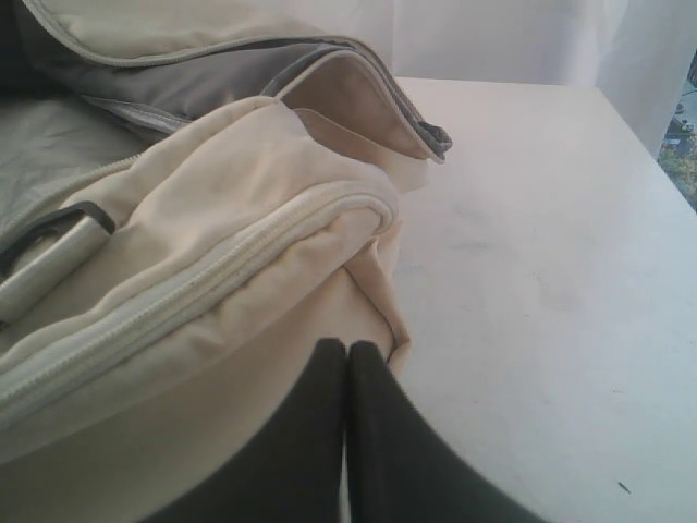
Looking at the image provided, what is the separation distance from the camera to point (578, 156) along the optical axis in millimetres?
528

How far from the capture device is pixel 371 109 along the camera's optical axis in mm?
312

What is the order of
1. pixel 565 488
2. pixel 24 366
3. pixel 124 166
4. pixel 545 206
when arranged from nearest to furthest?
pixel 24 366 → pixel 124 166 → pixel 565 488 → pixel 545 206

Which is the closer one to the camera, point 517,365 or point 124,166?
point 124,166

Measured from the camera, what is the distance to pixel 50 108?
15.63 inches

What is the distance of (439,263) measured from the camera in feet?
1.284

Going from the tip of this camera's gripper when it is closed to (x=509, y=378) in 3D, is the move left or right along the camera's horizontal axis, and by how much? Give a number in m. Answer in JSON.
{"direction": "right", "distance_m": 0.093}

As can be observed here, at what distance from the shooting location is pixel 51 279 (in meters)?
0.168

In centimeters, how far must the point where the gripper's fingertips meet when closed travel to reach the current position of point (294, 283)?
5.6

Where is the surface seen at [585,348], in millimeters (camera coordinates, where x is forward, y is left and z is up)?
(331, -146, -67)

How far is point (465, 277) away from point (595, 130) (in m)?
0.302

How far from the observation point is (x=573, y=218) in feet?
1.451

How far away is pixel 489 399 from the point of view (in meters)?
0.298

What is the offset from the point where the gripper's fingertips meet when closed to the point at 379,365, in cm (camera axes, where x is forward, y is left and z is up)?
(-1.7, -0.7, 0.7)

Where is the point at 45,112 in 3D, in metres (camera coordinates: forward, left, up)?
(0.392, 0.219, 0.091)

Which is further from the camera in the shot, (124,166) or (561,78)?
(561,78)

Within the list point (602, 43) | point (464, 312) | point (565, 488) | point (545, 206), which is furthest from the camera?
point (602, 43)

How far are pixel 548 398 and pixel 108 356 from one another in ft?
0.789

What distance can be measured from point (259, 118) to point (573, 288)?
270 millimetres

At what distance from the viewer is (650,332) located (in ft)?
1.126

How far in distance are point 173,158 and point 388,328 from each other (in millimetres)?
188

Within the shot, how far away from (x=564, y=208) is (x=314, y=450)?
42.6cm

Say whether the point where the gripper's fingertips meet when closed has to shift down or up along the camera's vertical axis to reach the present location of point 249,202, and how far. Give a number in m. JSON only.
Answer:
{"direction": "up", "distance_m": 0.044}

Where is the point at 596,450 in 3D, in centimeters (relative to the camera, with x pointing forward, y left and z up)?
(27.7, -12.7, -10.8)

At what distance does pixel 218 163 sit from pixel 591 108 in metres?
0.554

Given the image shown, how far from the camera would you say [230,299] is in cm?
16.3

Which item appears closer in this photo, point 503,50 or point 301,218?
point 301,218
